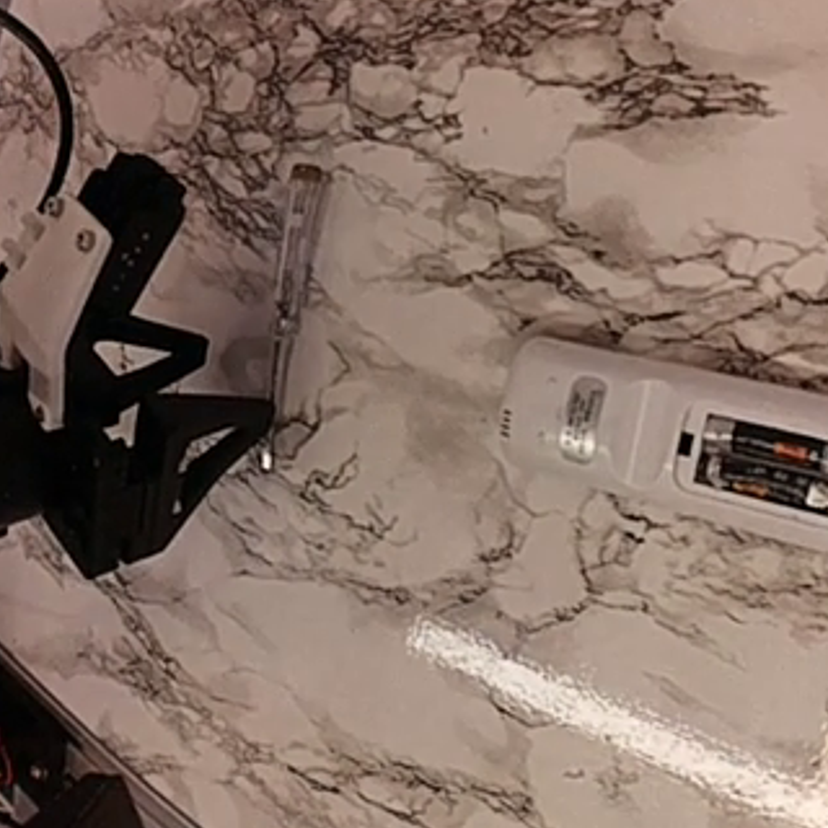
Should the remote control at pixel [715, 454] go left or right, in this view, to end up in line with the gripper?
left

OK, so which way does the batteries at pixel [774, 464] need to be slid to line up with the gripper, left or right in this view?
left

